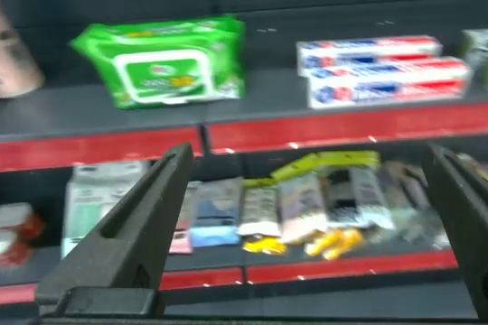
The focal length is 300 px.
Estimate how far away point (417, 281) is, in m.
0.98
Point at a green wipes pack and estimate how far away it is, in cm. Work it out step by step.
Pixel: (167, 62)
Edges: (96, 67), (237, 58)
Apparent span = √((237 − 96)² + (67 − 58)²) = 141 px
Actual span ≈ 18.4 cm
Depth = focal length × actual span ÷ apparent span = 300 × 18.4 ÷ 141 = 39.1 cm
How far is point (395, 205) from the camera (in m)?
0.71
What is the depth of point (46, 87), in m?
0.51
